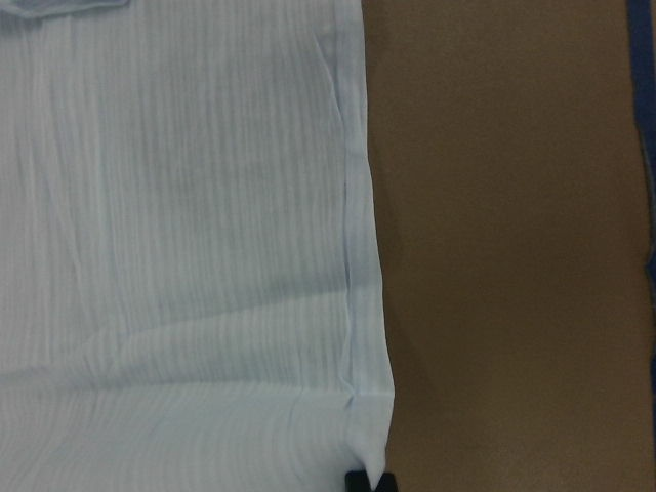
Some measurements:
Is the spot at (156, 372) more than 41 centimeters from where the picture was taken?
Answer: No
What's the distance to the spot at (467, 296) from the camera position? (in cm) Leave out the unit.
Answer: 21.1
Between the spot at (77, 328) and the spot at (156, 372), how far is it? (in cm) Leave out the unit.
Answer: 4.6
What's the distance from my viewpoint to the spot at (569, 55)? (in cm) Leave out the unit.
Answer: 20.3
